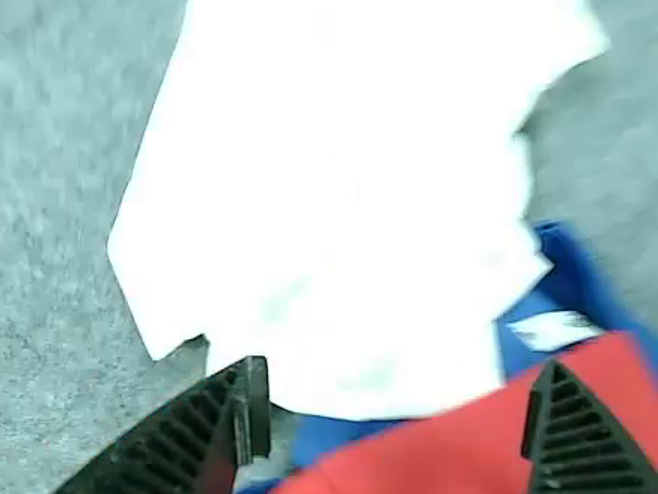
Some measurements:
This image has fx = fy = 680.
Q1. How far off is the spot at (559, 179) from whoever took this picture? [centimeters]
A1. 23.7

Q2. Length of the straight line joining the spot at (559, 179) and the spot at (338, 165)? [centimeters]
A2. 7.8

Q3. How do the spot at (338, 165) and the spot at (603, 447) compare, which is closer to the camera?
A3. spot at (603, 447)

